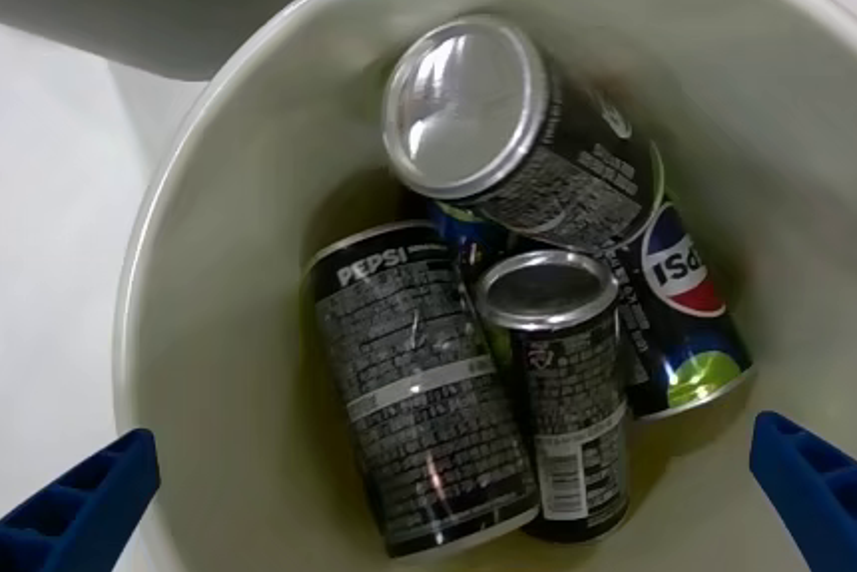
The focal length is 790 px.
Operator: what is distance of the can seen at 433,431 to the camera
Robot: About 24.8 centimetres.
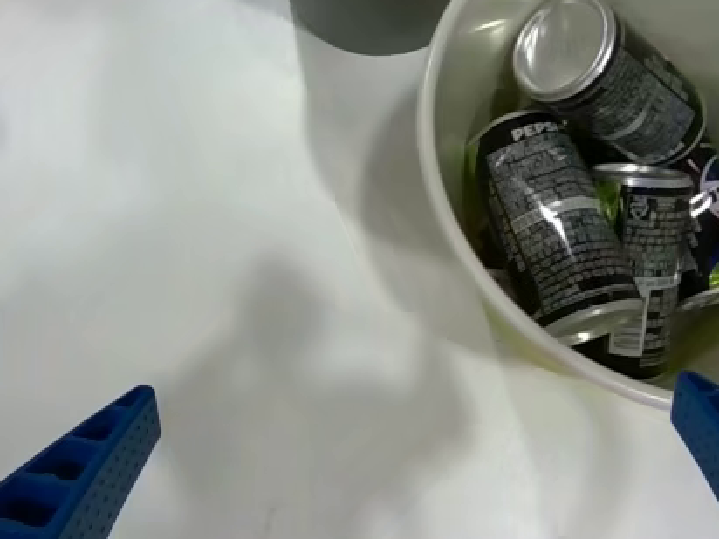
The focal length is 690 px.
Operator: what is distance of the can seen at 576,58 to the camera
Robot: About 30.9 centimetres.
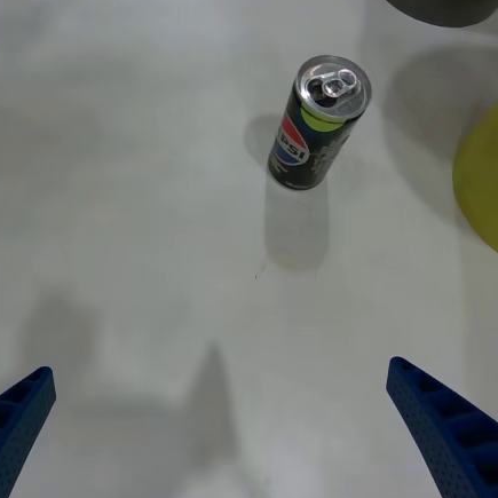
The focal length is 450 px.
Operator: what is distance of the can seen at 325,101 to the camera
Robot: About 29.0 centimetres.
